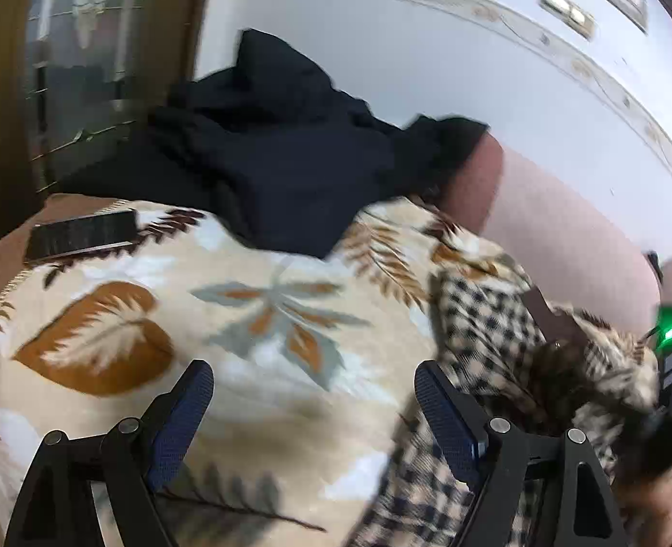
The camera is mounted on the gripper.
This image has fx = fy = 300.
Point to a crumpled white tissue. There isn't a crumpled white tissue in this view.
Work out how far the dark garment at x=289, y=153 is from the camera's viewpoint. Approximately 32.8 cm.
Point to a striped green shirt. I don't see a striped green shirt.
